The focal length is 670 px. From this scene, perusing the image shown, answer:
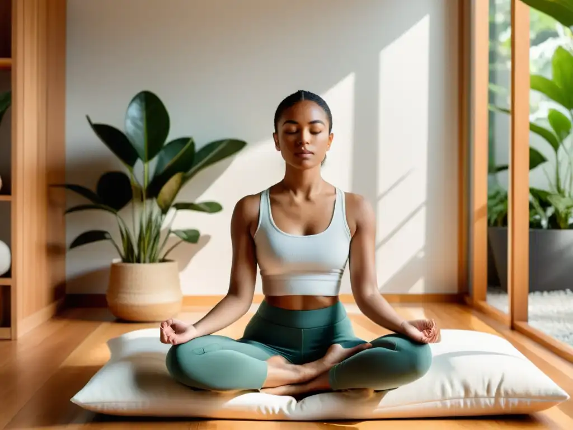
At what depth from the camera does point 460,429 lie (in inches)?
65.4

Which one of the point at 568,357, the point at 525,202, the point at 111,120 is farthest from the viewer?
the point at 111,120

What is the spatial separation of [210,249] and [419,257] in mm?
1168

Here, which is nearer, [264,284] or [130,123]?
[264,284]

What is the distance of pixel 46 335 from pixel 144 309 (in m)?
0.47

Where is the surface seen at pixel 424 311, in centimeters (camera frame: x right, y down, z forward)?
(72, 50, 348)

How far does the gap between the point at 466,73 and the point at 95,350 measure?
243 centimetres

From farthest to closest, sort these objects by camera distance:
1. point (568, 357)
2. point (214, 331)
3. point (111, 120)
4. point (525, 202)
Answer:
1. point (111, 120)
2. point (525, 202)
3. point (568, 357)
4. point (214, 331)

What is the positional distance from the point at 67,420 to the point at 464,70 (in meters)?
2.83

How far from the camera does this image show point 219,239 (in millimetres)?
3660

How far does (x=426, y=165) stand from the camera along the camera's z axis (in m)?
3.72

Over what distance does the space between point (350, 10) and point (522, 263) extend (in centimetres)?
167

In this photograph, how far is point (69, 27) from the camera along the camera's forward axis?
11.8 feet

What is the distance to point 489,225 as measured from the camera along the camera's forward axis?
3668 mm

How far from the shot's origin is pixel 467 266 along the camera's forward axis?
3736mm

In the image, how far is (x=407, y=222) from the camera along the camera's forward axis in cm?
371

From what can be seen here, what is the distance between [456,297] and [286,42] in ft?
5.56

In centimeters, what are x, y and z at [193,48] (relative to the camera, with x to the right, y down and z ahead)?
(-50, -90, 363)

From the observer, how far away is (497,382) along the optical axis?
1.75 metres

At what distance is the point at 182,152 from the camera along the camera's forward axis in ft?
10.5

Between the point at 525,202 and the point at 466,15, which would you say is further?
the point at 466,15

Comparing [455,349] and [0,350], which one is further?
[0,350]

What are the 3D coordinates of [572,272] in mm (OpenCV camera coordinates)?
(1500, 301, 3506)
